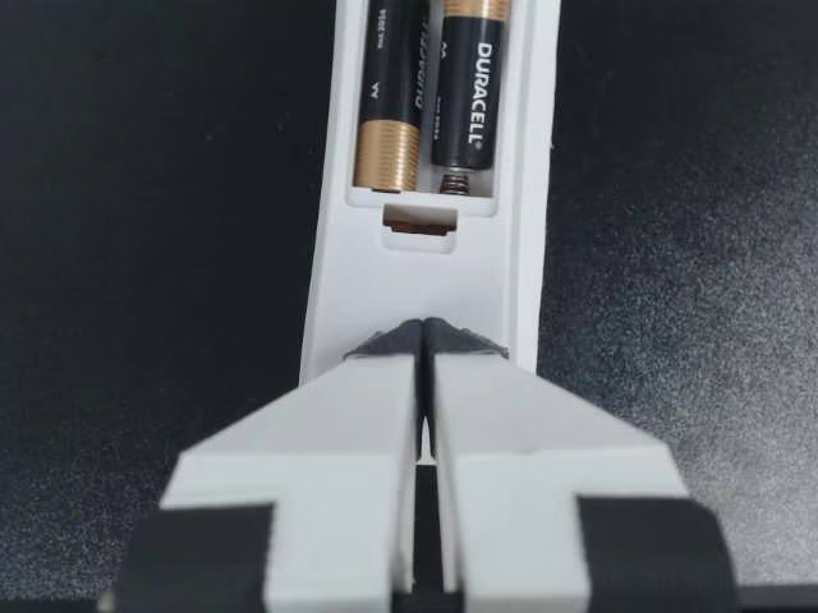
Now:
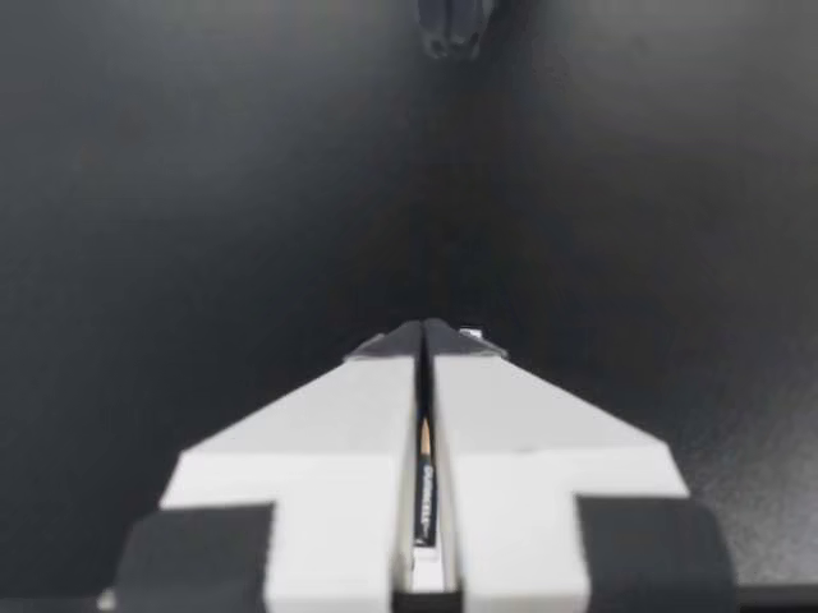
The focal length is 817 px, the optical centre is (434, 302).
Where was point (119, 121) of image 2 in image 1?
out of view
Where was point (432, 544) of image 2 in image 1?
[486, 192]
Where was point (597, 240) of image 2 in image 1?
out of view
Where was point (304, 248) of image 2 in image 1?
out of view
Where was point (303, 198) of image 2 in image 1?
out of view
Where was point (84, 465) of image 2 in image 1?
out of view
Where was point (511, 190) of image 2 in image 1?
out of view
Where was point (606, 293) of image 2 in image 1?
out of view
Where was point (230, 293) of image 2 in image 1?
out of view
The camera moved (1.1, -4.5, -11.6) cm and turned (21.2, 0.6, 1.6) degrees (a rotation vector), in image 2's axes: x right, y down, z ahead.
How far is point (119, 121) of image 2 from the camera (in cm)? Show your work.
In image 1: out of view, so can't triangulate
Estimated depth ~ 39.1 cm
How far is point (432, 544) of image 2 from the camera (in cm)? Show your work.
In image 1: (486, 192)
Lens distortion: small
Corrected for the turn = (486, 192) rotated by (-21.2, -0.6, -1.6) degrees = (479, 497)
Disparity in x = 479 - 432 = 47 px
Pixels from centre = 479 - 434 = 45 px
Depth = (focal length * move right - pixels from centre * move ahead) / disparity = (817 * 1.1 - 45 * (-11.6)) / 47 = (898.7 - (-522)) / 47 = 1420.7 / 47 = 30.2 cm
